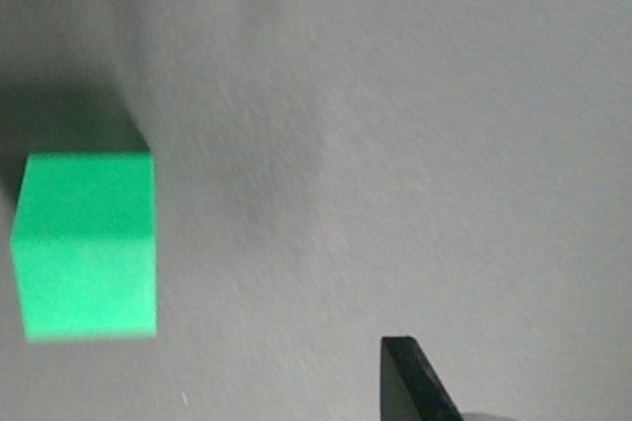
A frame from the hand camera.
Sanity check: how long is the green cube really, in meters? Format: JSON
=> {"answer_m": 0.049}
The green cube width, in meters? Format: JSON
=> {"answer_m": 0.034}
